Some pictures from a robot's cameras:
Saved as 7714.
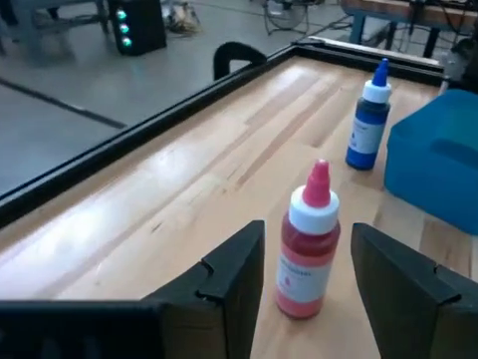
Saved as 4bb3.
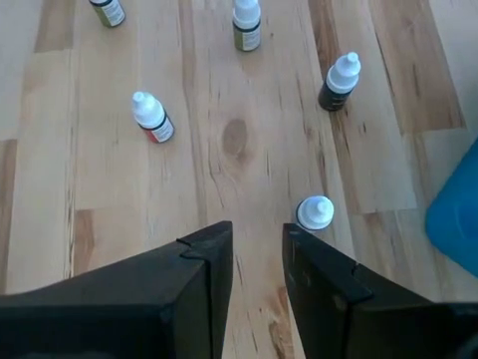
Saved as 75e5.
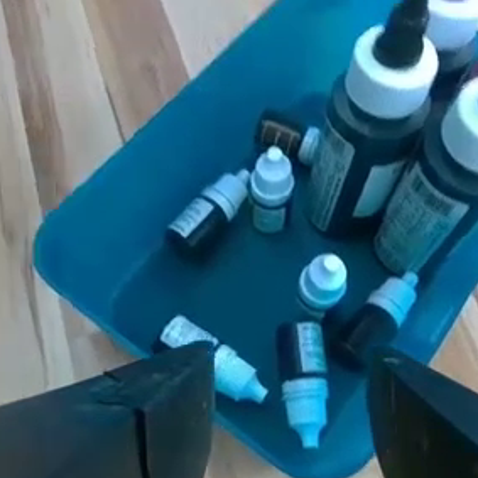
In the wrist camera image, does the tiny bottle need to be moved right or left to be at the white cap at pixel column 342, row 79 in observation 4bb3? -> Right
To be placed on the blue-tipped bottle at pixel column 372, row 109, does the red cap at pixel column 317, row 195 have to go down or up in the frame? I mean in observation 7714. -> Up
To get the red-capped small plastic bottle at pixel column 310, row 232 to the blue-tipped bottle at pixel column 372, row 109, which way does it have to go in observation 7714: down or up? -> Up
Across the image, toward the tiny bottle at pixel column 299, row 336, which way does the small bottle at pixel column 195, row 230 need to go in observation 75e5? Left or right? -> Right
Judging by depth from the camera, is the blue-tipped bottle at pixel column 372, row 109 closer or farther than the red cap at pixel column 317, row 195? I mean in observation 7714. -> Farther
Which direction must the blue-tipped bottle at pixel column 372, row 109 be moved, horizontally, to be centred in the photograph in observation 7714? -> Left
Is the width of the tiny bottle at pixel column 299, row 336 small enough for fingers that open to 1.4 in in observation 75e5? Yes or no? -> Yes
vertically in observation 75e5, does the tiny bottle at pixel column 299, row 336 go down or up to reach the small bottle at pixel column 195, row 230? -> Up
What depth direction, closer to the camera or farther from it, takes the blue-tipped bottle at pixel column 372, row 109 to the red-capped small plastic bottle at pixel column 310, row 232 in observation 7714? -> Closer
